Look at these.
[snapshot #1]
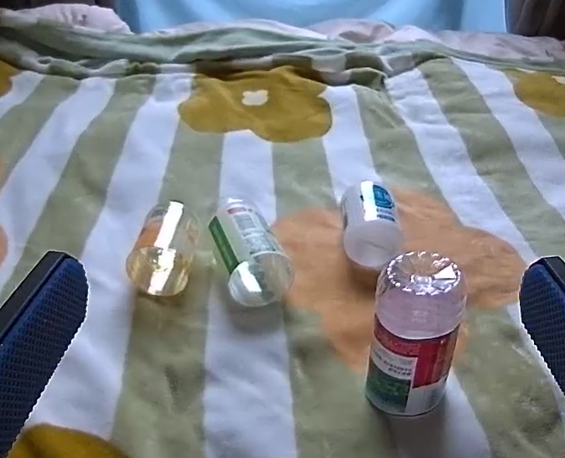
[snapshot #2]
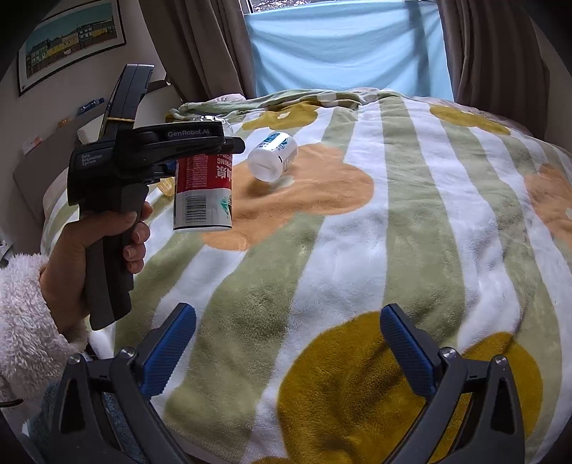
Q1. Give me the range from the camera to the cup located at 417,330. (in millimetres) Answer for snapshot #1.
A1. Roughly 338 mm from the viewpoint.

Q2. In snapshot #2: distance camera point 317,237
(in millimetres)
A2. Approximately 220 mm.

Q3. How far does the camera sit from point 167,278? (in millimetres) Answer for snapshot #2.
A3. The camera is 230 mm from point 167,278.

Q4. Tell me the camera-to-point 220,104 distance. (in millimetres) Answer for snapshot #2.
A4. It's 787 mm away.

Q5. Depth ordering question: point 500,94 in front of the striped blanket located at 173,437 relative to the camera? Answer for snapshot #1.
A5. no

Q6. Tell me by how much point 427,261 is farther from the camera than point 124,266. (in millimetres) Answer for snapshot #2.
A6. 23 mm farther.

